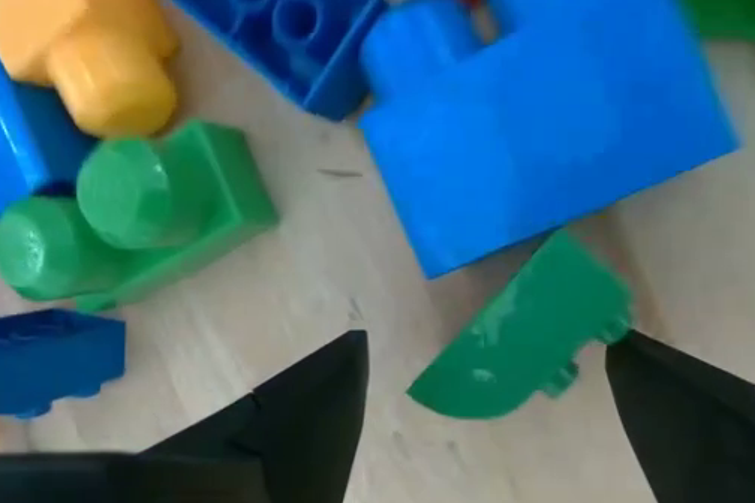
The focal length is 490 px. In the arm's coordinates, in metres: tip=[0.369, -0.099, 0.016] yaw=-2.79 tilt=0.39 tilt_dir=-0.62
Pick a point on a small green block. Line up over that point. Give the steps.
Small green block: at (519, 333)
Where the gripper would land: (484, 344)
Error right in the image ≈ 0.008 m
Error up in the image ≈ 0.002 m
Image right, in the arm's axes = (cos(yaw), sin(yaw)) = (cos(-2.79), sin(-2.79)) = (-0.939, -0.344)
Image up, in the arm's axes = (-sin(yaw), cos(yaw)) = (0.344, -0.939)
Move = error right · image right + error up · image up = 0.008 · (-0.939, -0.344) + 0.002 · (0.344, -0.939) = (-0.007, -0.005) m
Goal = tip + move = (0.369, -0.099) + (-0.007, -0.005) = (0.362, -0.104) m
Length of the move = √((-0.007)² + (-0.005)²) = 0.009 m
Lined up to begin with (within 0.02 m)? 0.009 < 0.02, so yes
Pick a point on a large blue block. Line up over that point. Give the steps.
Large blue block: at (547, 127)
Where the gripper would land: (484, 344)
Error right in the image ≈ 0.014 m
Error up in the image ≈ 0.046 m
Image right, in the arm's axes = (cos(yaw), sin(yaw)) = (cos(-2.79), sin(-2.79)) = (-0.939, -0.344)
Image up, in the arm's axes = (-sin(yaw), cos(yaw)) = (0.344, -0.939)
Move = error right · image right + error up · image up = 0.014 · (-0.939, -0.344) + 0.046 · (0.344, -0.939) = (0.003, -0.048) m
Goal = tip + move = (0.369, -0.099) + (0.003, -0.048) = (0.372, -0.147) m
Length of the move = √(0.003² + (-0.048)²) = 0.048 m
Lined up to begin with (within 0.02 m)? 0.048 ≥ 0.02, so no
